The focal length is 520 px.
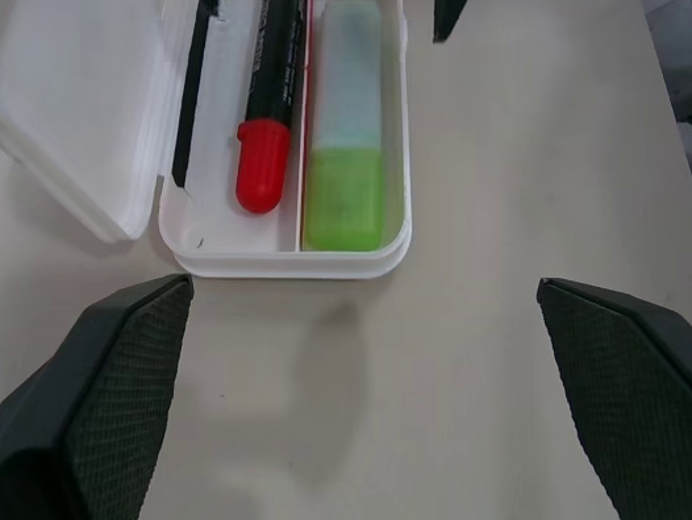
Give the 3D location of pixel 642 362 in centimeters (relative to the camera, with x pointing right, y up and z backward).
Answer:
(4.1, -1.4, -7.2)

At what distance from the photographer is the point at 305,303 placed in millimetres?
181

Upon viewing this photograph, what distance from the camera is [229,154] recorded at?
0.196 m

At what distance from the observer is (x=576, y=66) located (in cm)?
21.3

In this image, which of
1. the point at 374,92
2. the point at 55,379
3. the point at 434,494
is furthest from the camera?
the point at 374,92

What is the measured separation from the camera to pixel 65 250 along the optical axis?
0.194 meters

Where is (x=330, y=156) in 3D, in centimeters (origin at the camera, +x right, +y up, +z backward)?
(-0.6, 3.7, -18.3)

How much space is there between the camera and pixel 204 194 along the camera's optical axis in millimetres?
188

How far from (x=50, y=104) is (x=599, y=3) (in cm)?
22.2

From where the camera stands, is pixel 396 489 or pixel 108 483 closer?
pixel 108 483

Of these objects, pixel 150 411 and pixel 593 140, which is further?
pixel 593 140

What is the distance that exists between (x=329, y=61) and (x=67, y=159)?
0.109 meters

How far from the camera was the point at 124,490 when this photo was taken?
6.9cm

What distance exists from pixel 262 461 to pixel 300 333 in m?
0.042

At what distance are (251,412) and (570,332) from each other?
110mm

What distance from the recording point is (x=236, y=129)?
20.1cm

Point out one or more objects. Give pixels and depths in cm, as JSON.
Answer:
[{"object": "pencil case", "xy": [295, 258], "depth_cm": 17.0}, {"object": "red marker", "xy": [270, 73], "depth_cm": 19.2}]

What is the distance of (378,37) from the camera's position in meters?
0.212
